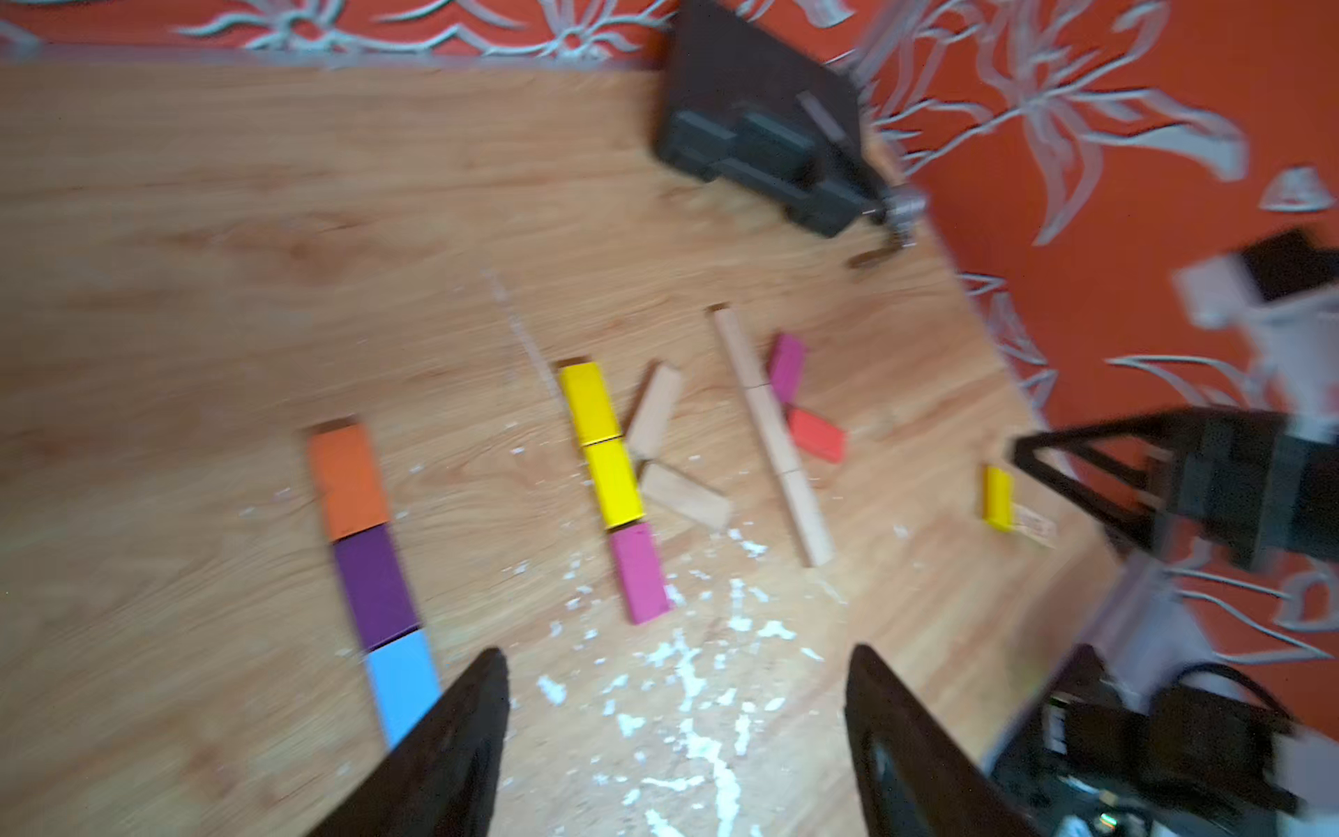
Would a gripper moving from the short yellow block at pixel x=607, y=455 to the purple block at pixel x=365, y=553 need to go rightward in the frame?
No
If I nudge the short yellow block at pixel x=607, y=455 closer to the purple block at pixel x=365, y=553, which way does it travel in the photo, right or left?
Left
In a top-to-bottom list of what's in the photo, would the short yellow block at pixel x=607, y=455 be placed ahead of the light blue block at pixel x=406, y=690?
Yes
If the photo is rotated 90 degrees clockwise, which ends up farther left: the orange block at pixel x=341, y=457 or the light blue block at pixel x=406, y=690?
The light blue block
